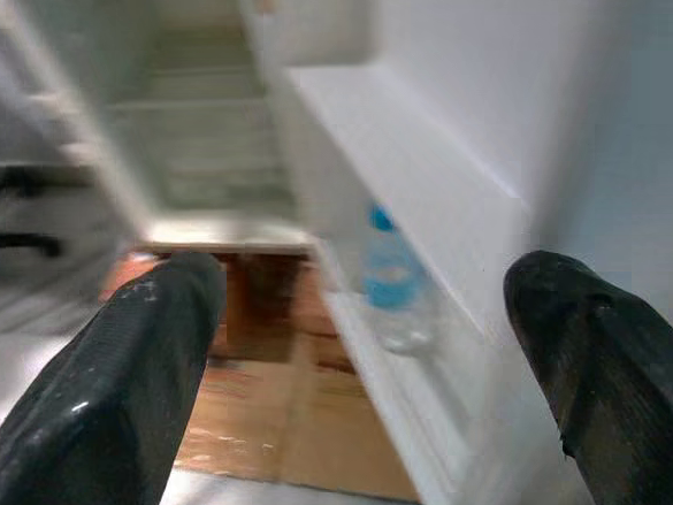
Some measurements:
Q: What's the camera depth reading for the spot at pixel <175, 381>?
A: 7.4 centimeters
Q: Which one is less deep in the scene, the spot at pixel <58, 84> or the spot at pixel <629, 354>?
A: the spot at pixel <629, 354>
Q: Now determine: the spot at pixel <188, 192> or the spot at pixel <529, 255>, which is farther from the camera?
A: the spot at pixel <188, 192>
Q: The spot at pixel <154, 184> — depth?
A: 84.4 centimeters
